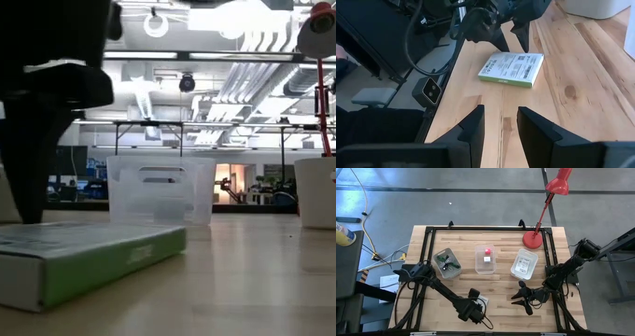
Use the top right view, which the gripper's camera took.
Of the surface at x=393, y=129 and the flat white printed packet at pixel x=512, y=68, the shallower in depth is the flat white printed packet at pixel x=512, y=68.
The segment joining the flat white printed packet at pixel x=512, y=68 and the surface at x=355, y=8 has a length of 2235 millimeters.
Of the surface at x=555, y=125 and the surface at x=529, y=42, nearest the camera position is the surface at x=555, y=125.
The distance from the camera to the surface at x=401, y=38 is 2172 millimeters.
By my estimate, the surface at x=380, y=114 is 599 millimeters from the camera.
